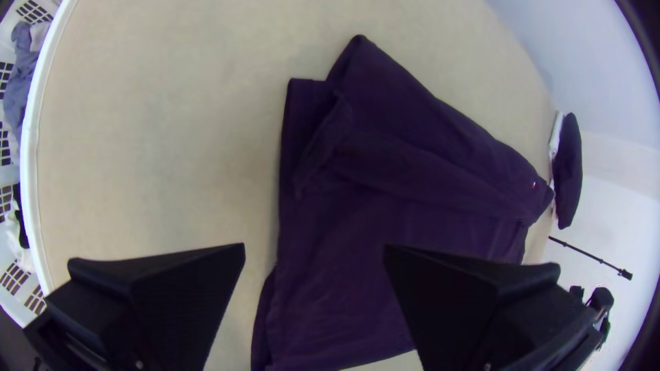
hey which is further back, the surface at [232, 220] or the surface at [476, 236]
the surface at [476, 236]
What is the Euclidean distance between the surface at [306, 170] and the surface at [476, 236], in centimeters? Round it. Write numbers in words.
twenty-eight centimetres
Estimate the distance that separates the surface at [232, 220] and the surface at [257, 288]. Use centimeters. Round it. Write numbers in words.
seven centimetres
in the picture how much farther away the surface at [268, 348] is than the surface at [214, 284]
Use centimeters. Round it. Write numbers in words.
fifteen centimetres
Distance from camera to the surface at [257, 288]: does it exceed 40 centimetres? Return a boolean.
false
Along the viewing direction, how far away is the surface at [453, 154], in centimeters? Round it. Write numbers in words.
twenty-two centimetres
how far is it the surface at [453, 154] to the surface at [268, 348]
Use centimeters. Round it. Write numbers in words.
thirty centimetres
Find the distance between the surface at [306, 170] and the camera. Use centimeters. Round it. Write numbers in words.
eighteen centimetres
